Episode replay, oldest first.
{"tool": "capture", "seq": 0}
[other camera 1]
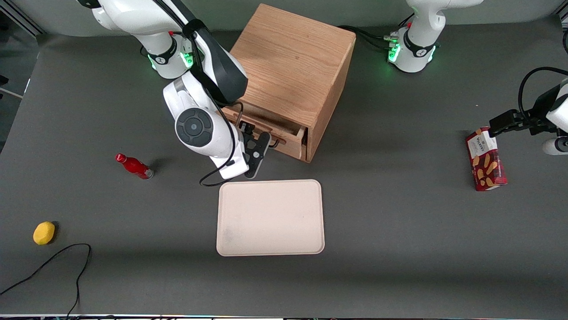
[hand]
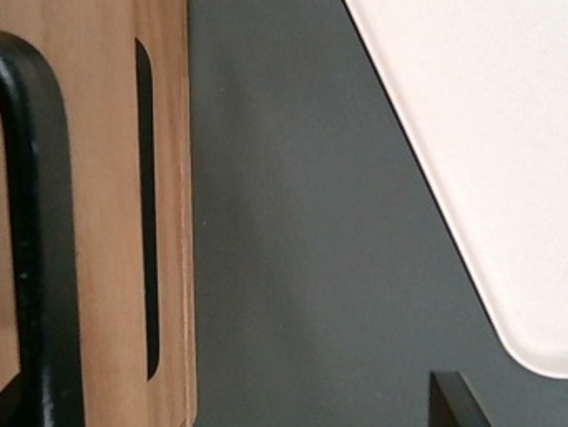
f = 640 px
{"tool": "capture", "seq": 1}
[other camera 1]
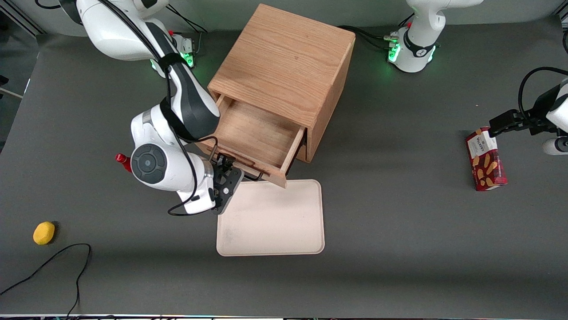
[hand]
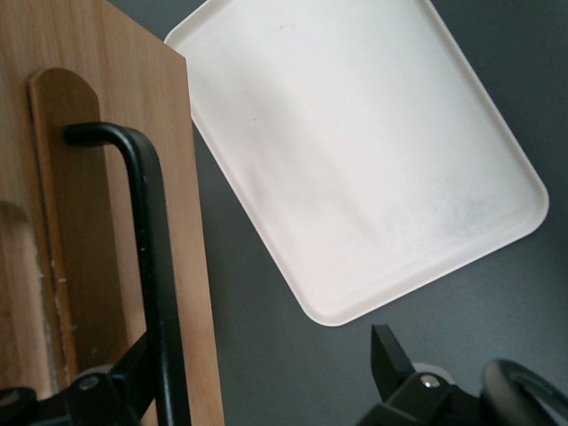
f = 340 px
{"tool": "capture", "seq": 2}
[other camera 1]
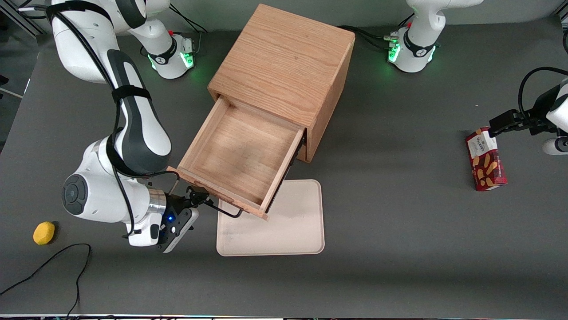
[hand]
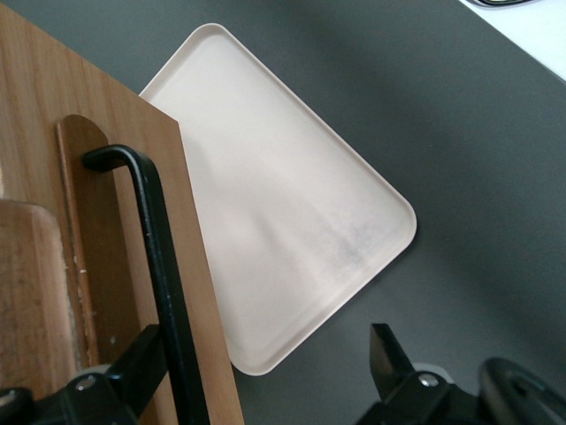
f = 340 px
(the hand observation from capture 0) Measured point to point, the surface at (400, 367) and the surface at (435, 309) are 45mm apart.
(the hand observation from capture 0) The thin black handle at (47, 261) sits 124mm from the camera.
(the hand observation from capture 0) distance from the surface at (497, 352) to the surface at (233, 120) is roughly 213mm
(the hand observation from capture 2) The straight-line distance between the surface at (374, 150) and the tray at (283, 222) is 132mm.
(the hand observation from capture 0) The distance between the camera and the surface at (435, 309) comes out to 395mm.
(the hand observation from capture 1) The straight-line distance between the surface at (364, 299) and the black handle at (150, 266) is 296mm.
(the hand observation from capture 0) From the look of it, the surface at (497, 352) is 391mm from the camera.
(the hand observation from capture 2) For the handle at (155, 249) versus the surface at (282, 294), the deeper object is the surface at (282, 294).
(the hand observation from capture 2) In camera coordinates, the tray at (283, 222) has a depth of 404mm.
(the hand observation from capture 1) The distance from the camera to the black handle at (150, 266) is 121mm.
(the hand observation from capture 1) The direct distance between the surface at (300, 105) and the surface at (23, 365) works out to 323mm.
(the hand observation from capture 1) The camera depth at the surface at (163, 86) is 210mm.
